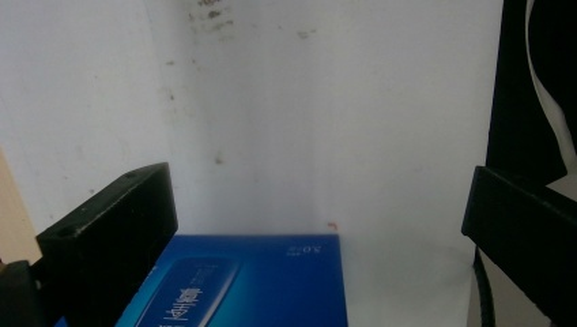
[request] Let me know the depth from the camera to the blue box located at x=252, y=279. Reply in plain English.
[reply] The camera is separated from the blue box located at x=252, y=279 by 25.1 centimetres.
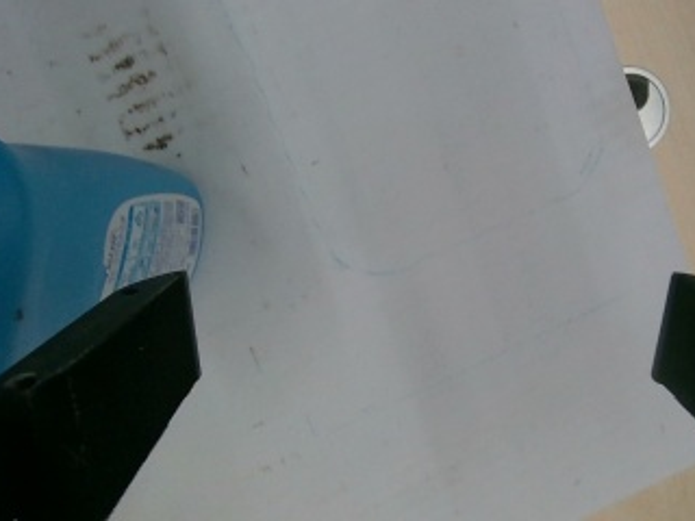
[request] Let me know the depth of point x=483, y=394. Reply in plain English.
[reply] The camera is separated from point x=483, y=394 by 28.1 centimetres.
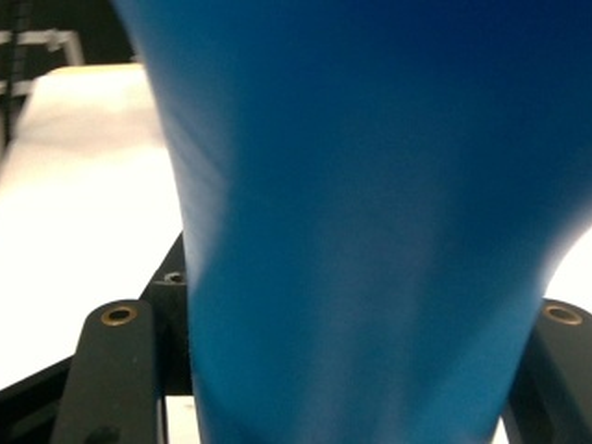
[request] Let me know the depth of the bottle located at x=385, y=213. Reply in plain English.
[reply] The camera is separated from the bottle located at x=385, y=213 by 4.4 centimetres.
